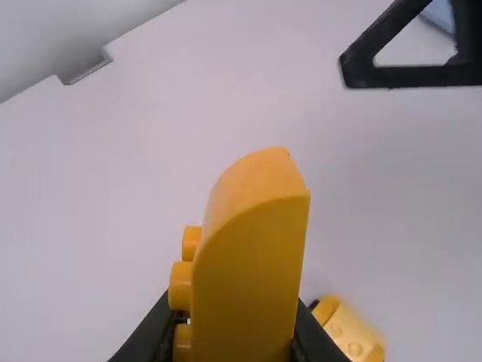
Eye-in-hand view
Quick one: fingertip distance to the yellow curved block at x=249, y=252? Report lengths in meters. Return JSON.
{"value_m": 0.039}
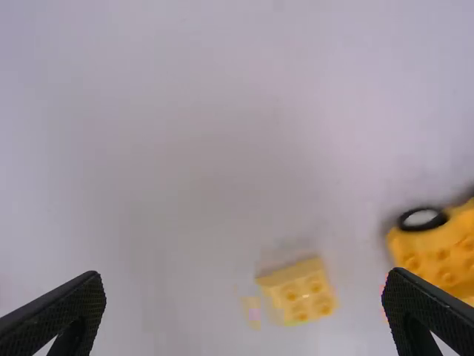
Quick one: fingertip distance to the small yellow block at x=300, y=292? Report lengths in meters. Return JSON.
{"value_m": 0.104}
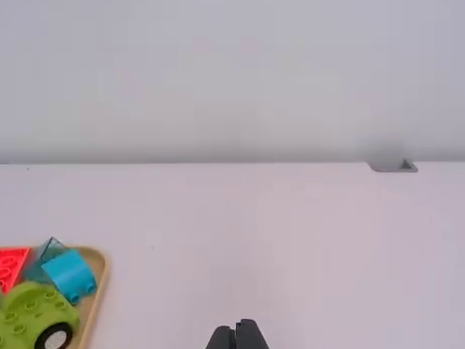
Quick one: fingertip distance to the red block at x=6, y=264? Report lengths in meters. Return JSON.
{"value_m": 0.335}
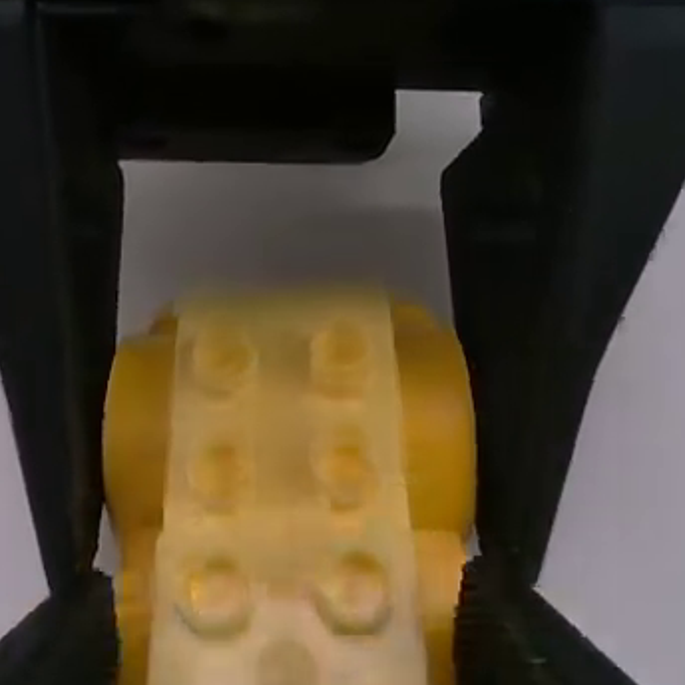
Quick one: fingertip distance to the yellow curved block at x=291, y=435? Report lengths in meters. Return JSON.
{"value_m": 0.021}
